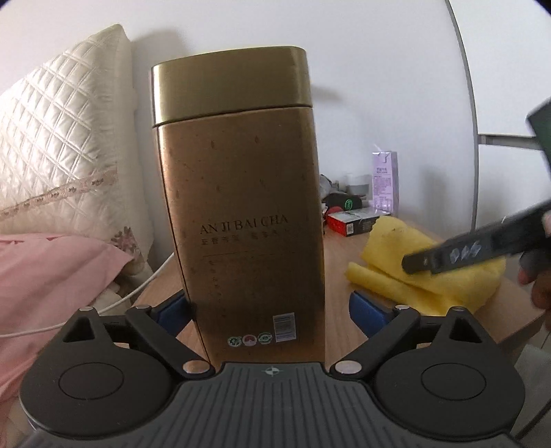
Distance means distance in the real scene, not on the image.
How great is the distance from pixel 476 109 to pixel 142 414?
0.776 metres

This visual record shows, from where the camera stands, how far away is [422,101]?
48.1 cm

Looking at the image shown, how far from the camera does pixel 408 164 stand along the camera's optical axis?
52.4 cm

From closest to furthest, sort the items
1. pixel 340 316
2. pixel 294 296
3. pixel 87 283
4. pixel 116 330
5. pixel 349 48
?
1. pixel 116 330
2. pixel 294 296
3. pixel 340 316
4. pixel 87 283
5. pixel 349 48

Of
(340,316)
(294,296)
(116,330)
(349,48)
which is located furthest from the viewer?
(349,48)

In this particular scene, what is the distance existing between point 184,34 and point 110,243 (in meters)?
0.477

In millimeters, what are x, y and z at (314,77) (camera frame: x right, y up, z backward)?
(87, 332, -474)

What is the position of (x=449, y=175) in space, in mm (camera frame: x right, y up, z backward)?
(435, 147, -527)

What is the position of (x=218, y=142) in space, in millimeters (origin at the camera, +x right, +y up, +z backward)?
(-21, 36, -95)

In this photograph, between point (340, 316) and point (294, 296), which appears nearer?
point (294, 296)

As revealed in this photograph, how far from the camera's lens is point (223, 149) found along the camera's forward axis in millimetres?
96

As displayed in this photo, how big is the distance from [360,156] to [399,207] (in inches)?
5.96

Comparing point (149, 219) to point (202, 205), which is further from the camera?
point (149, 219)

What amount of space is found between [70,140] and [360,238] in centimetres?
53.4

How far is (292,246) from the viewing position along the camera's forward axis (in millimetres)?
106

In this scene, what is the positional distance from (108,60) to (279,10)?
381mm

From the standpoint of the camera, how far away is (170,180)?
9.8 centimetres

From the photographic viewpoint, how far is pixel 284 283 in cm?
10.9

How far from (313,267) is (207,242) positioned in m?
0.045

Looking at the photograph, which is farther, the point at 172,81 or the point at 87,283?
the point at 87,283

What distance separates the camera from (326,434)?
3.9 cm

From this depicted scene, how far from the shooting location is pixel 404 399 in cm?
4.5

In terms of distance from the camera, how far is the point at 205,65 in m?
0.088
